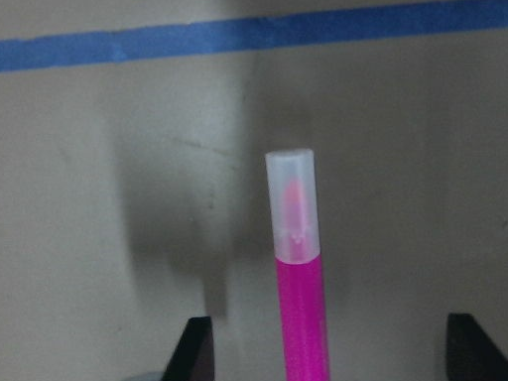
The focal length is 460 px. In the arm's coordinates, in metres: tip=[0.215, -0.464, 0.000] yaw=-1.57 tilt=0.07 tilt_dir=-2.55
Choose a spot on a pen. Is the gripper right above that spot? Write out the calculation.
Pen: pixel (291, 168)
Going straight down, the gripper lands at: (326, 326)
Error right in the image ~ -0.012 m
Error up in the image ~ 0.058 m
Image right, in the arm's axes = (cos(yaw), sin(yaw)) = (cos(-1.57), sin(-1.57)) = (0.001, -1.000)
Image up, in the arm's axes = (-sin(yaw), cos(yaw)) = (1.000, 0.001)
Move = error right * image right + error up * image up = -0.012 * (0.001, -1.000) + 0.058 * (1.000, 0.001) = (0.058, 0.012) m
Goal = tip + move = (0.215, -0.464) + (0.058, 0.012) = (0.273, -0.452) m
Distance to move = sqrt(0.058**2 + 0.012**2) = 0.059 m
Lined up (within 0.02 m)? 0.059 >= 0.02, so no
